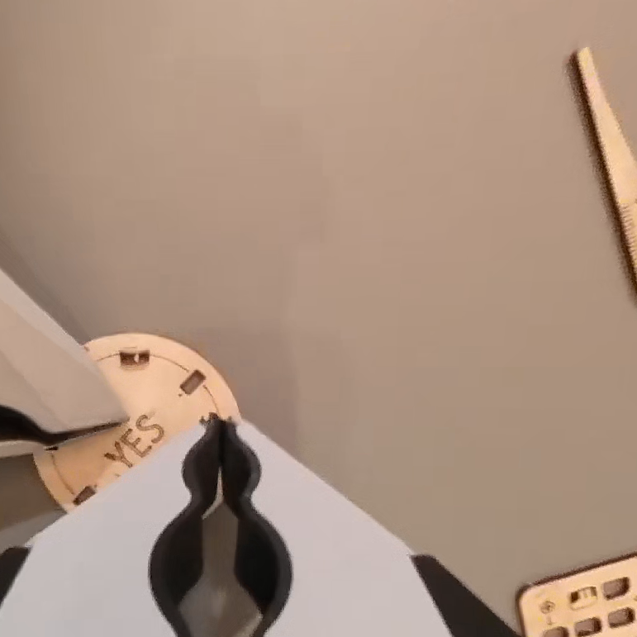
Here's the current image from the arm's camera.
From this vantage point, how far off is the point at (206, 282)? In m, please. The point at (206, 282) sits about 0.162 meters away.
Distance of the point at (309, 521) from the lens? In m, please. That's 0.097 meters.
Estimate, in the real 3D scene, the distance from the point at (70, 287) to the point at (576, 153). In m, please. 0.119 meters or so.
